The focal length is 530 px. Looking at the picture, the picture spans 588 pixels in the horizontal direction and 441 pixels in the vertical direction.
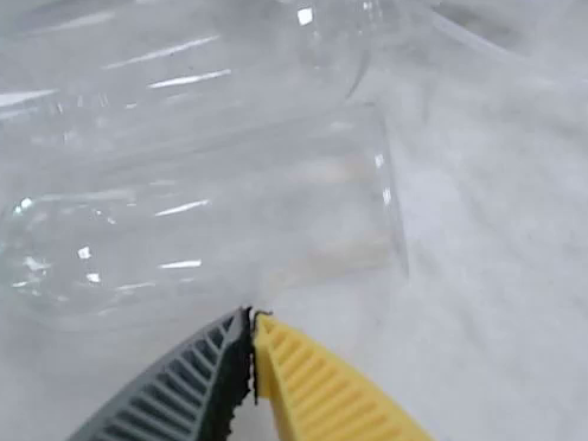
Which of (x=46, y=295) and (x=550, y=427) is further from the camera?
(x=46, y=295)

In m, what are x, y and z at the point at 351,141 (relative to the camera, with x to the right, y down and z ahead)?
(0.016, -0.022, 0.148)

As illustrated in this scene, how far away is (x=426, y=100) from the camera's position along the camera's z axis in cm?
14.5

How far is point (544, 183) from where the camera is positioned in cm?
13.5

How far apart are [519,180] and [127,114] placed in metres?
0.114

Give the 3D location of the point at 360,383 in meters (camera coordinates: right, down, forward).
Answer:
(0.013, 0.032, 0.104)

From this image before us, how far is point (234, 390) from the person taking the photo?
10.9cm

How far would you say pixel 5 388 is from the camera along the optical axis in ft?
0.517

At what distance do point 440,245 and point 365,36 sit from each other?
0.205 ft

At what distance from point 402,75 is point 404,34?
1.1 centimetres

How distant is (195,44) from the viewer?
16.4 centimetres

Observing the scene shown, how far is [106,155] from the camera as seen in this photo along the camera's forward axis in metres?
0.164

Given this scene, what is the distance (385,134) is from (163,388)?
0.088 metres

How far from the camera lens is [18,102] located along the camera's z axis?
17.5cm

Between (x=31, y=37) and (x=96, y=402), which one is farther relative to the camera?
(x=31, y=37)

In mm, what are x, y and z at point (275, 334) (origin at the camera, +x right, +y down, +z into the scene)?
(-4, 26, 121)

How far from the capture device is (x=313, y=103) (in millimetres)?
152

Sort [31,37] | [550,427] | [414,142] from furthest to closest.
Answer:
1. [31,37]
2. [414,142]
3. [550,427]

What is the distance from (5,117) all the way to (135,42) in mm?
50

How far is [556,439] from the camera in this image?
123 mm

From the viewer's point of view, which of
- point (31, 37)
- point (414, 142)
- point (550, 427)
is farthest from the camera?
point (31, 37)
